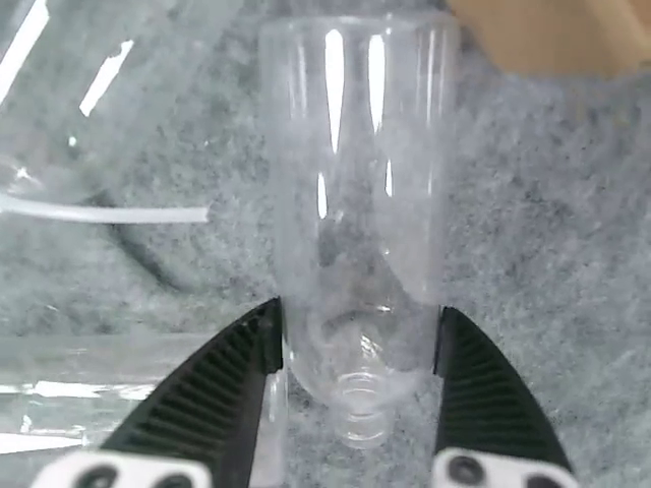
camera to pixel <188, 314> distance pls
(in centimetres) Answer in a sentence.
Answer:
Seen from the camera, pixel <188, 314> lies at a depth of 14.4 cm.
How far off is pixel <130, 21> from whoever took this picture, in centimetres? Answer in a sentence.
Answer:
Looking through the camera, pixel <130, 21> is about 11.8 cm away.
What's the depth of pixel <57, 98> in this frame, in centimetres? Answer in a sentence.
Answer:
The depth of pixel <57, 98> is 12.3 cm.
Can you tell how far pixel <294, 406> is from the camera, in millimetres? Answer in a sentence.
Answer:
The camera is separated from pixel <294, 406> by 156 mm.
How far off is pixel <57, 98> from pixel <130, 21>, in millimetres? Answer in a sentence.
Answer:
A string stretched from pixel <130, 21> to pixel <57, 98> would measure 29 mm.
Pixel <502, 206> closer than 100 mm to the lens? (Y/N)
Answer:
N.
